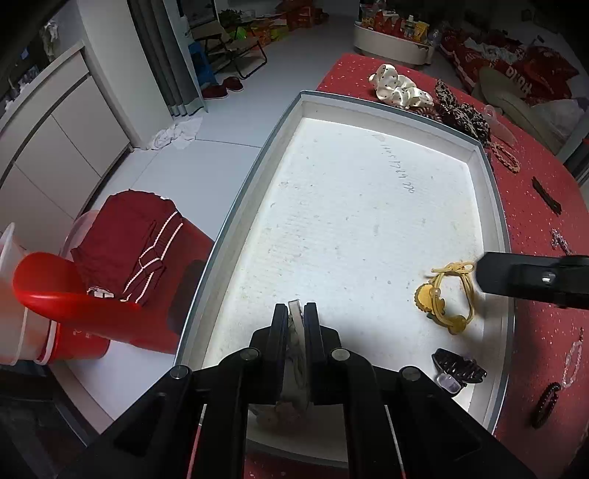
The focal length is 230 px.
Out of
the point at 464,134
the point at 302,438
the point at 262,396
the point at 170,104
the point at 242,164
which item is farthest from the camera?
the point at 170,104

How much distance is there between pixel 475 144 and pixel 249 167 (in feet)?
2.99

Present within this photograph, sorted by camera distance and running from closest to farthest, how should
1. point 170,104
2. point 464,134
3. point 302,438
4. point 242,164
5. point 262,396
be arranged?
point 262,396, point 302,438, point 464,134, point 242,164, point 170,104

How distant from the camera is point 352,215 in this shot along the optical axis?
0.17m

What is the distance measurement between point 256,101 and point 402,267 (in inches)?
56.54

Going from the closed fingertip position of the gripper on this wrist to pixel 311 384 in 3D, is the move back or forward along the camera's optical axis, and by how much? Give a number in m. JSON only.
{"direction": "back", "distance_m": 0.061}

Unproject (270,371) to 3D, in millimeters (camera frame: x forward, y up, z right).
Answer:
(74, -44, -9)

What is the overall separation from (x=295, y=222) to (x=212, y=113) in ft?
4.53

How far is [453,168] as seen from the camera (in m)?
0.19

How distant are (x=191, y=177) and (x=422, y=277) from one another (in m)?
1.05

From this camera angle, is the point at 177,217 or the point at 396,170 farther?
the point at 177,217

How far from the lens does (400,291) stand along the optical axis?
5.69 inches

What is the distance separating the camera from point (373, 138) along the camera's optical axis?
0.673ft

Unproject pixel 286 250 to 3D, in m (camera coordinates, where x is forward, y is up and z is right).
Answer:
(0.160, 0.001, -0.007)

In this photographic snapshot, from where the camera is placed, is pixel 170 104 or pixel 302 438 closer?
pixel 302 438

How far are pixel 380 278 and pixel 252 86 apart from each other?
5.465ft

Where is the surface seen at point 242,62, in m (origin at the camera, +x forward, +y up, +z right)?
(1.486, 1.713, -0.491)

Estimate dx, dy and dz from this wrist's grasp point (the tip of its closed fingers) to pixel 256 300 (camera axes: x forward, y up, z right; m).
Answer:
(0.017, 0.003, -0.027)

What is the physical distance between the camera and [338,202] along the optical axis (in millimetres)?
174

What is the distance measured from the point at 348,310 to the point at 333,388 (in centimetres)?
7.7

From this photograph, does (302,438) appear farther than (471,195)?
No

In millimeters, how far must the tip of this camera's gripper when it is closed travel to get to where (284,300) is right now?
18

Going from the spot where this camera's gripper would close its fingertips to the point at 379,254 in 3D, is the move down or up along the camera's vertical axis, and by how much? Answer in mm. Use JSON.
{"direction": "up", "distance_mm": 33}

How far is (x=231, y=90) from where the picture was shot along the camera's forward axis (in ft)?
4.12

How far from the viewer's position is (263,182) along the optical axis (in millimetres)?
169

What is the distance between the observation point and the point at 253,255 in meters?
0.16

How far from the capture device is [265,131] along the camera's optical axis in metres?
1.04
